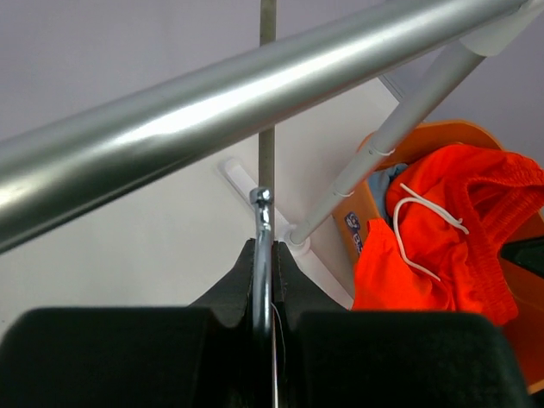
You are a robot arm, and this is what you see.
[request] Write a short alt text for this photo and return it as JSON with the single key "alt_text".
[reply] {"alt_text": "A black gripper holds a thin metal rod near a shiny silver rail, with bright red-orange clothing in an orange container to the right."}
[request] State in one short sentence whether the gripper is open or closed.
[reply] The gripper looks closed around a thin metal rod.
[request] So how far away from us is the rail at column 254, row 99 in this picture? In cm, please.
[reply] 8.4 centimeters.
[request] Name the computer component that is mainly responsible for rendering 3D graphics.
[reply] The GPU (graphics processing unit)
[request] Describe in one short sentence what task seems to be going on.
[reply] The gripper seems to be hanging something on a clothes rail or taking it off.
